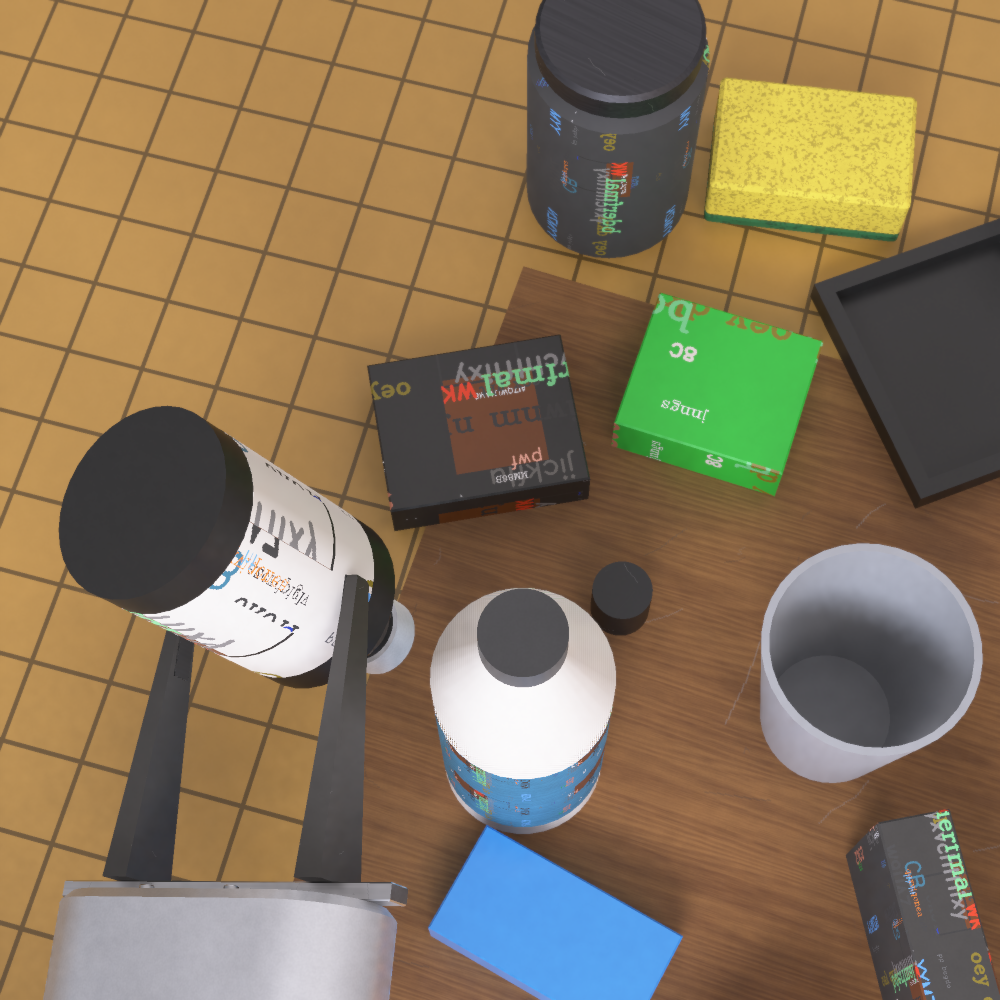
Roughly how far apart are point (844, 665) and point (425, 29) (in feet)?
1.205

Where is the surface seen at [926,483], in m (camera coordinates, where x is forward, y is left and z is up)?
(0.789, -0.183, 0.007)

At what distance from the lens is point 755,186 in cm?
81.7

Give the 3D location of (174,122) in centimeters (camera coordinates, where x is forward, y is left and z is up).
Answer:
(87.1, 15.5, 17.9)

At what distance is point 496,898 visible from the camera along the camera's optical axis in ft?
2.344

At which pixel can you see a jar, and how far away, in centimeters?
[613,120], 73.6 centimeters

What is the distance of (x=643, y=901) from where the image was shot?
29.11 inches

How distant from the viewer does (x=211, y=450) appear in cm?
58.4

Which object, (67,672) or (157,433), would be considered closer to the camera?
(157,433)

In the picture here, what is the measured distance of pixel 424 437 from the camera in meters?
0.785

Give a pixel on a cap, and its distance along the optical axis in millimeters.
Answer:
(621,598), 759 millimeters

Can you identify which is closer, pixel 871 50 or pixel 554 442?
pixel 554 442

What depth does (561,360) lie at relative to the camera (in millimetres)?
797

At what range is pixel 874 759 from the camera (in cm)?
66.6

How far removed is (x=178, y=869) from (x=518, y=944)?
0.475ft

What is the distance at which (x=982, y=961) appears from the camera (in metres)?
0.659

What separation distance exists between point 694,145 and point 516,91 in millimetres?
121

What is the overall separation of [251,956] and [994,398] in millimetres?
427

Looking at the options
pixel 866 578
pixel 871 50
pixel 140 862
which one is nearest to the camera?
pixel 140 862
